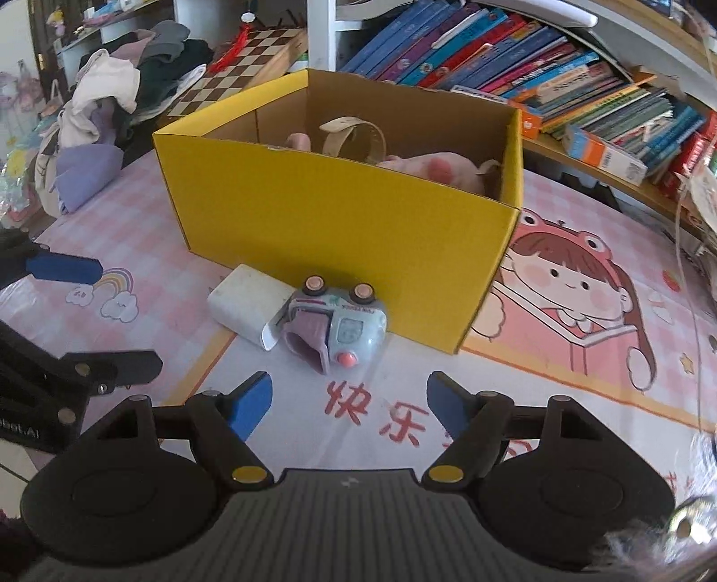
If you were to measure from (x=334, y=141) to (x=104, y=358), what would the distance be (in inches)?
9.82

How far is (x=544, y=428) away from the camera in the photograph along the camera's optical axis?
6.5 cm

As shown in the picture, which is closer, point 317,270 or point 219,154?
point 219,154

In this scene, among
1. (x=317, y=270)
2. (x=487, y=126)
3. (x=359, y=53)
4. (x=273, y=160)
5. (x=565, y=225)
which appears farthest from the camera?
(x=359, y=53)

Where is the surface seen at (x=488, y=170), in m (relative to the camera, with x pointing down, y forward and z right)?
(-0.102, 0.236, 0.112)

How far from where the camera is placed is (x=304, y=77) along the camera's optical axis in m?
0.312

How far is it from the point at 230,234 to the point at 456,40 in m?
0.470

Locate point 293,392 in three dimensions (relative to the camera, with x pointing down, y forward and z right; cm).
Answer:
(5.8, 19.8, -3.3)

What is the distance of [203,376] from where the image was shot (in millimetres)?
202

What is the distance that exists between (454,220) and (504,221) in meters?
0.023

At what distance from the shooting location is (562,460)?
0.051m

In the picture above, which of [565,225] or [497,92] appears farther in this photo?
[497,92]

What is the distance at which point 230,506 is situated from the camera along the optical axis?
0.044m

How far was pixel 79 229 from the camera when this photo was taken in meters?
0.310

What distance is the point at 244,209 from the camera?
0.660ft

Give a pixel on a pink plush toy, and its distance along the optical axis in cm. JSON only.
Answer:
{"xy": [430, 168], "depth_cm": 23.9}

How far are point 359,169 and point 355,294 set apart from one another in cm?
7.4

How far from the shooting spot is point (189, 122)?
0.691ft
